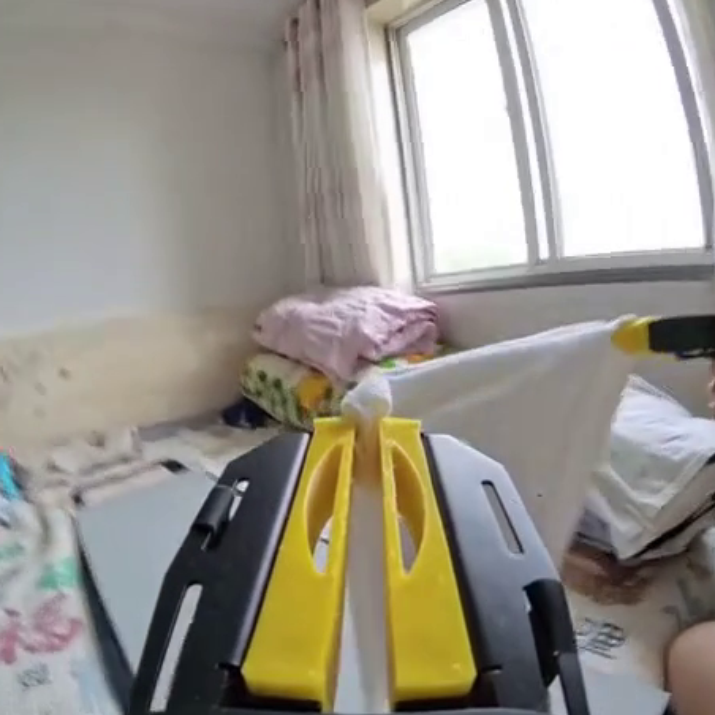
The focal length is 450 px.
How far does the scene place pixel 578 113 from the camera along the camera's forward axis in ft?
5.976

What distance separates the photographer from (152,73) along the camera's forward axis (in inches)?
101.30

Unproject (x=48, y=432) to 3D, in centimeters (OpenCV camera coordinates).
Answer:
(-172.8, 37.3, 211.2)

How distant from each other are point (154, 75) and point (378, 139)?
1.669 metres

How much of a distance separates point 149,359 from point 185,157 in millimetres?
1386

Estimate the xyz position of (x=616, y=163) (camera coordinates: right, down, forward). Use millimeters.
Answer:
(1163, -911, 1745)

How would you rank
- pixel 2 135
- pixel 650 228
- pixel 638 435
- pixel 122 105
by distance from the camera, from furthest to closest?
1. pixel 122 105
2. pixel 2 135
3. pixel 650 228
4. pixel 638 435

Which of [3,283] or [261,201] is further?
[261,201]

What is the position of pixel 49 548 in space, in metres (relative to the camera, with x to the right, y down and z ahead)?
(-0.950, 0.554, 1.088)

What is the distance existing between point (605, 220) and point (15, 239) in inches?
123.76

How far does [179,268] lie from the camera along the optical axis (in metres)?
2.747

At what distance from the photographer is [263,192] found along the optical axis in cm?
310.1

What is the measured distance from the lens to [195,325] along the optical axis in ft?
8.997

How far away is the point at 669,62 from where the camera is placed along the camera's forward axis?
55.94 inches

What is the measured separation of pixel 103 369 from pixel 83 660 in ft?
6.713

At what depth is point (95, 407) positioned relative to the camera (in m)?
2.299

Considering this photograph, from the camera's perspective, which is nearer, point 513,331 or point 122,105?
point 513,331

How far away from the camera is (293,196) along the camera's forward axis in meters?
2.997

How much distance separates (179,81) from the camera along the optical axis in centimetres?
269.3

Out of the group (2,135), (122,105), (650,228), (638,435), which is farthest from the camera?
(122,105)

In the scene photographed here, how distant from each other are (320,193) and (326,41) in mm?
997

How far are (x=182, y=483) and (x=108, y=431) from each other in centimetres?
93.3

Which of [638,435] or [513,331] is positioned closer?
[638,435]
